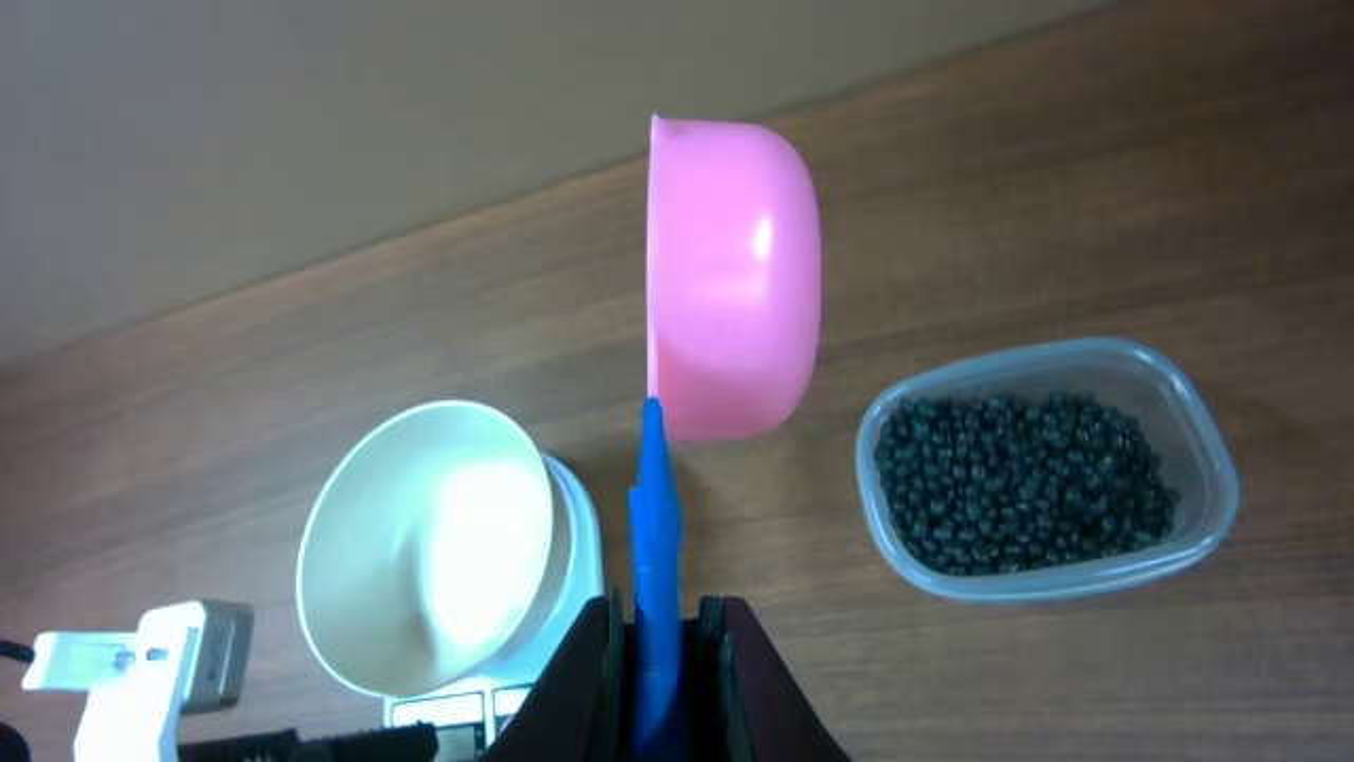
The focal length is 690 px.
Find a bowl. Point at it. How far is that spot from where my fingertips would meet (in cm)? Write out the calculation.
Where the fingertips would meet: at (668, 631), depth ≈ 9.5 cm
Bowl: at (1115, 369), depth ≈ 34.8 cm
Ahead = object depth - fingertip depth = 34.8 - 9.5 = 25.3 cm
Right of the fingertips ≈ 22.8 cm
Down from the fingertips ≈ -4.0 cm
Total distance = √(ahead² + right² + down²) = √(25.3² + 22.8² + (-4.0)²) = 34.3 cm
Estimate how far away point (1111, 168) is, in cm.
45.9
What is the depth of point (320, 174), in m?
0.585
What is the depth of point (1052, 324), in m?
0.429
